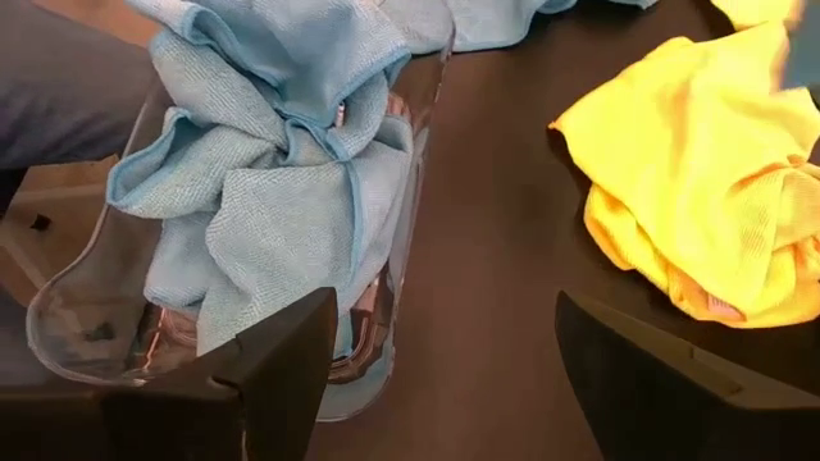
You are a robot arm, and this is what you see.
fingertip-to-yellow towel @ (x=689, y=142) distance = 31.3 cm.
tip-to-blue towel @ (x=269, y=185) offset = 8.3 cm left, then 0.5 cm up, then 10.8 cm forward.
